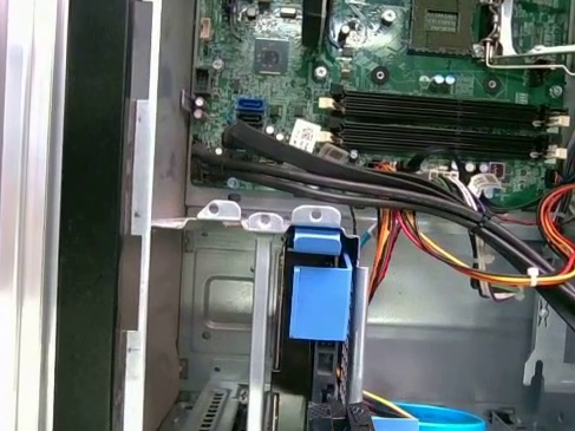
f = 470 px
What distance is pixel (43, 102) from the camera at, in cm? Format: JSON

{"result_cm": 32.6}

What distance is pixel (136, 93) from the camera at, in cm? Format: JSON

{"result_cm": 15.5}

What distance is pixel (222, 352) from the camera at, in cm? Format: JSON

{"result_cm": 31.9}

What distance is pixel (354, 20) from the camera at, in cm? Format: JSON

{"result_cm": 30.6}

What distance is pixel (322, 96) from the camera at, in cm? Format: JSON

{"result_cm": 30.5}

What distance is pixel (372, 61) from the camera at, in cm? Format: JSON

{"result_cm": 30.5}

